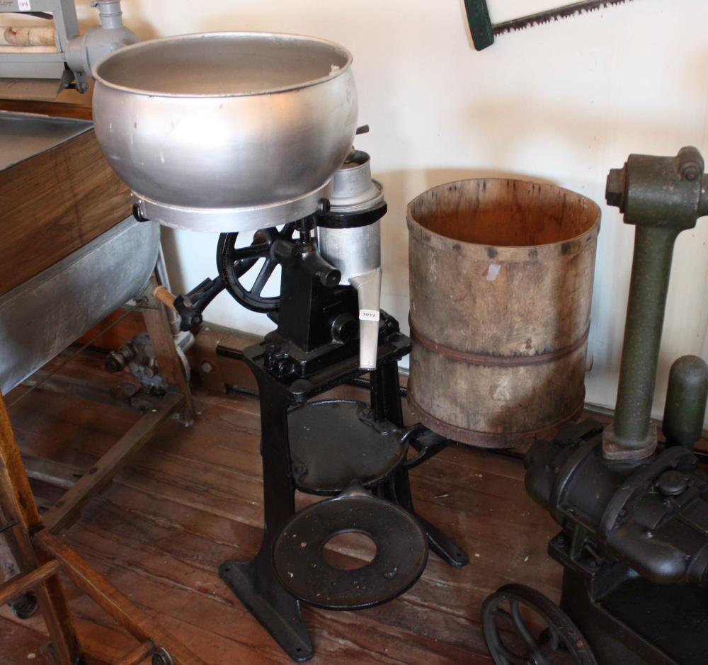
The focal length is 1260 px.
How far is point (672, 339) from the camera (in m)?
2.804
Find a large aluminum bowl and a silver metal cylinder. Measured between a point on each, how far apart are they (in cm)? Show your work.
Large aluminum bowl: at (225, 126), depth ≈ 195.5 cm
Silver metal cylinder: at (357, 243), depth ≈ 236.5 cm
Gap in the image plane ≈ 25.8 cm
Depth gap = 236.5 - 195.5 = 41.0 cm
Distance = √(gap in the image plane² + depth gap²) = √(25.8² + 41.0²) = 48.4 cm
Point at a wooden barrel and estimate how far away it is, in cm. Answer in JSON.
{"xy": [499, 308], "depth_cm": 239.4}
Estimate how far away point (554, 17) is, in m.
2.551
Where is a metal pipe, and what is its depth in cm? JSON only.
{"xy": [642, 334], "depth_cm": 222.4}
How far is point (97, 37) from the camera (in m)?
2.686
